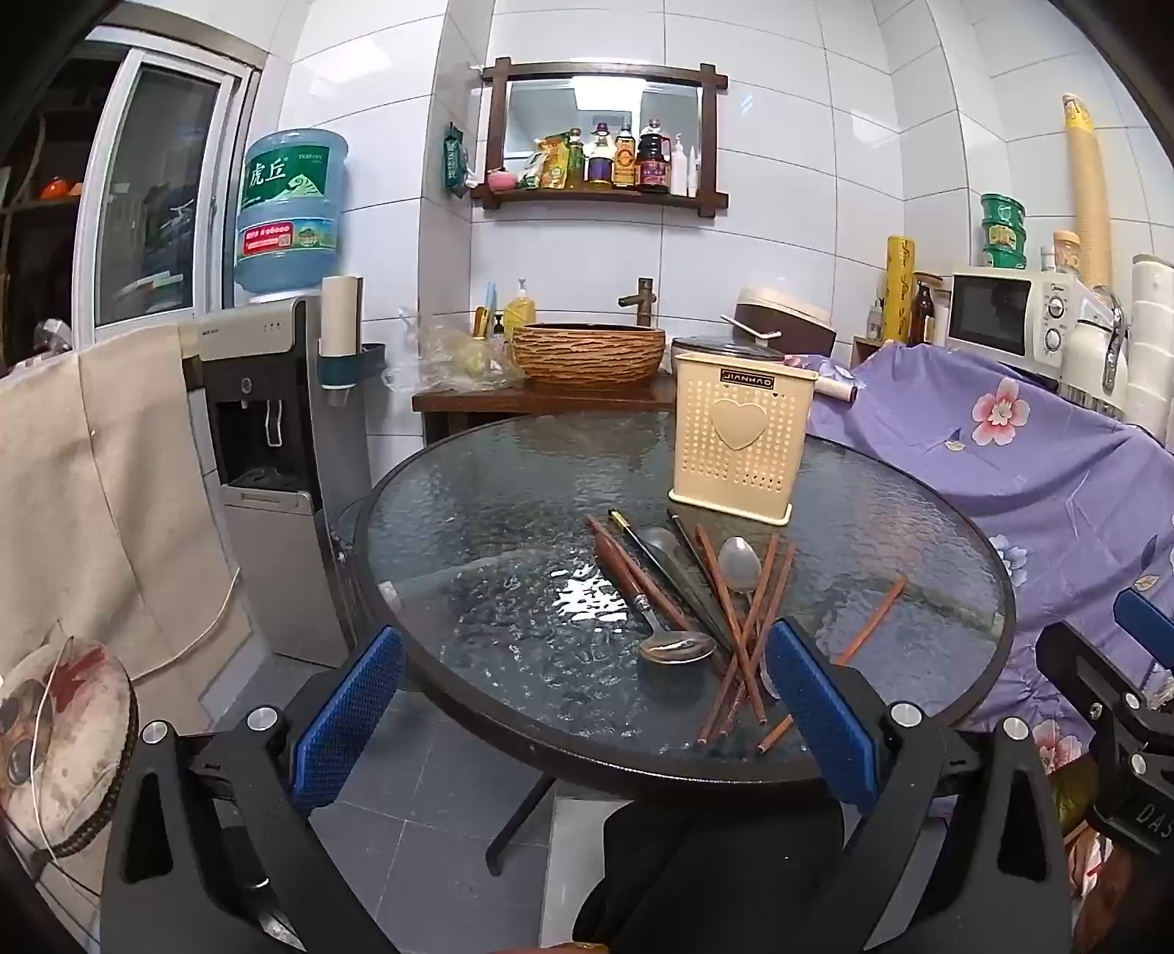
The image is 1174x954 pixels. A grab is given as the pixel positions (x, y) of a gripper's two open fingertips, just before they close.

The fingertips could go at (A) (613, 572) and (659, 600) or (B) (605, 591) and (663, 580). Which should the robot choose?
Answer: B

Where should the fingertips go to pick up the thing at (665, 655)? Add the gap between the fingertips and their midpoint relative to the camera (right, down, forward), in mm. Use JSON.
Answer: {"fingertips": [[607, 588], [663, 583]], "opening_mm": 45, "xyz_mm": [38, 70, 338]}

